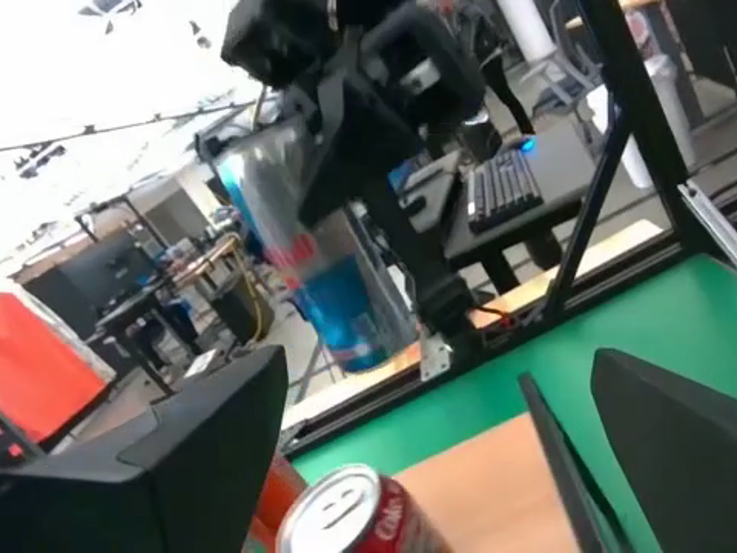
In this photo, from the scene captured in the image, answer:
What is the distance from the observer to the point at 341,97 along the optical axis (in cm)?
24.7

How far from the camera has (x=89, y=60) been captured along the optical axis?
3942mm

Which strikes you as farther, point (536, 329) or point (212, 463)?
point (536, 329)

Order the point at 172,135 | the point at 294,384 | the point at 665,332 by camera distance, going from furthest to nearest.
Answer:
1. the point at 172,135
2. the point at 294,384
3. the point at 665,332

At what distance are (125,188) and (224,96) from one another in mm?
1323

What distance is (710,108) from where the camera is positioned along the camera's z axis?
3.280 meters

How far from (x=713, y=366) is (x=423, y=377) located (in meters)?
0.401

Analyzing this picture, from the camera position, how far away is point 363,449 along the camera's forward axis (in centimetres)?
74.4

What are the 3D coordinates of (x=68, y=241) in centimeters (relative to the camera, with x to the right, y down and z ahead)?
(-281.4, -32.3, 480.3)

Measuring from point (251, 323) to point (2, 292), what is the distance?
7.267 feet

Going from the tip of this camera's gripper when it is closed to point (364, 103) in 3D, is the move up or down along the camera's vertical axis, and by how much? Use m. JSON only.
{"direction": "up", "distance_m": 0.106}

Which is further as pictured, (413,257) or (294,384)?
(294,384)

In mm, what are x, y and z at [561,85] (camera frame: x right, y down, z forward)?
(1475, -1461, 3719)

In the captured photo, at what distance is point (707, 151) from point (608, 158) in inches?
110.85

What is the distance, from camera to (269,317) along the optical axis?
484.5 centimetres

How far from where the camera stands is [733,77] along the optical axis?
3.146 metres

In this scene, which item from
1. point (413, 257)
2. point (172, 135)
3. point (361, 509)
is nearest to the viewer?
point (361, 509)

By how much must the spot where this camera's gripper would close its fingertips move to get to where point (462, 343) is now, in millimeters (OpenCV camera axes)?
(130, 83, 653)

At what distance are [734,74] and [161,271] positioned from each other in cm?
459.0

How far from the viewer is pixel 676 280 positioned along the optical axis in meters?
0.647

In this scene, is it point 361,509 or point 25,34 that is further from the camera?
point 25,34

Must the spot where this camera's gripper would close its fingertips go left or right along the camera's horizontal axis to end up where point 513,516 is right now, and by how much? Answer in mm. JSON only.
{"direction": "right", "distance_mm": 77}

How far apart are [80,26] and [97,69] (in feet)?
1.193

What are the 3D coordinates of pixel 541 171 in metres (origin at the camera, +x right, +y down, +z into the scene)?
(0.409, -0.248, 1.155)

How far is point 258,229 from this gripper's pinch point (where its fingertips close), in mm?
171

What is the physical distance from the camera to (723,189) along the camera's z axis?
75.0 cm

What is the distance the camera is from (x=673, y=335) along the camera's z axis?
56.9 centimetres
